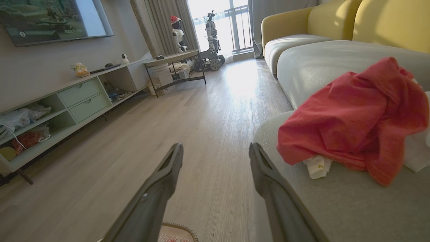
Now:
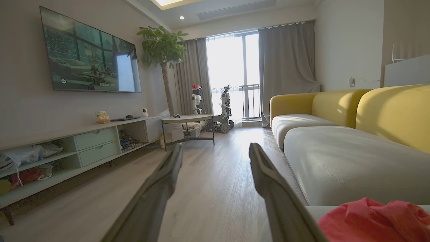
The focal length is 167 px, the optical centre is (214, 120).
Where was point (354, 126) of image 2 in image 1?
[350, 38]
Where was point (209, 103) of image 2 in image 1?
[194, 37]
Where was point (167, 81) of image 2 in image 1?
[140, 17]
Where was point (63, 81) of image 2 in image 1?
[23, 34]
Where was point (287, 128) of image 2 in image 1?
[280, 51]
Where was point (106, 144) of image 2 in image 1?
[93, 97]
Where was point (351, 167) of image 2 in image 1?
[343, 74]
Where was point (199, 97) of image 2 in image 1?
[180, 32]
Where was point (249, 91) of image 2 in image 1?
[237, 16]
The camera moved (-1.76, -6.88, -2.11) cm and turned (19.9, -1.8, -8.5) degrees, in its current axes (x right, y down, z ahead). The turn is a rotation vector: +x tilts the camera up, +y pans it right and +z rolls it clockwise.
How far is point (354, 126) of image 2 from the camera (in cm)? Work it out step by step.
Same point in image 1: (350, 38)
Lens distortion: small
Corrected for the turn = (350, 38) rotated by (-19.9, 1.8, 8.5) degrees = (353, 120)
Disparity in y = 120 − 126 = -6 px, too small to triangulate
Depth by eye ≈ 146.5 cm
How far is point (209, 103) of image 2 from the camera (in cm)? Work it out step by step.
Same point in image 1: (194, 37)
Lens distortion: small
Corrected for the turn = (194, 37) rotated by (-19.9, 1.8, 8.5) degrees = (208, 99)
Disparity in y = 99 − 103 = -4 px, too small to triangulate
Depth by eye ≈ 384.2 cm
